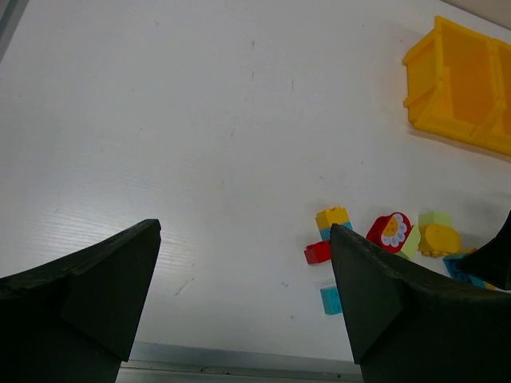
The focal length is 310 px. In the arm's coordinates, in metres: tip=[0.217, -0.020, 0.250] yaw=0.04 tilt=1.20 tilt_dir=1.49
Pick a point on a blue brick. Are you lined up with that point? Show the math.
Blue brick: pixel (330, 298)
Where the gripper would land, going straight down: (190, 265)
Offset right in the picture ≈ 0.176 m
Offset up in the picture ≈ -0.037 m
Picture right, in the arm's axes = (cos(yaw), sin(yaw)) = (cos(0.04), sin(0.04)) = (0.999, 0.040)
Picture up, in the arm's axes = (-sin(yaw), cos(yaw)) = (-0.040, 0.999)
Move = offset right × picture right + offset up × picture up = 0.176 × (0.999, 0.040) + (-0.037) × (-0.040, 0.999) = (0.177, -0.030) m
New position = tip + move = (0.217, -0.020) + (0.177, -0.030) = (0.394, -0.050) m
Length of the move = √(0.177² + (-0.030)²) = 0.180 m
Lined up (within 0.02 m)? 0.180 ≥ 0.02, so no
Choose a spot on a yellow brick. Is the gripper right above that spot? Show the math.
Yellow brick: pixel (332, 215)
Where the gripper would land, going straight down: (190, 265)
Offset right in the picture ≈ 0.175 m
Offset up in the picture ≈ 0.067 m
Picture right, in the arm's axes = (cos(yaw), sin(yaw)) = (cos(0.04), sin(0.04)) = (0.999, 0.040)
Picture up, in the arm's axes = (-sin(yaw), cos(yaw)) = (-0.040, 0.999)
Move = offset right × picture right + offset up × picture up = 0.175 × (0.999, 0.040) + 0.067 × (-0.040, 0.999) = (0.172, 0.074) m
New position = tip + move = (0.217, -0.020) + (0.172, 0.074) = (0.389, 0.054) m
Length of the move = √(0.172² + 0.074²) = 0.187 m
Lined up (within 0.02 m)? 0.187 ≥ 0.02, so no
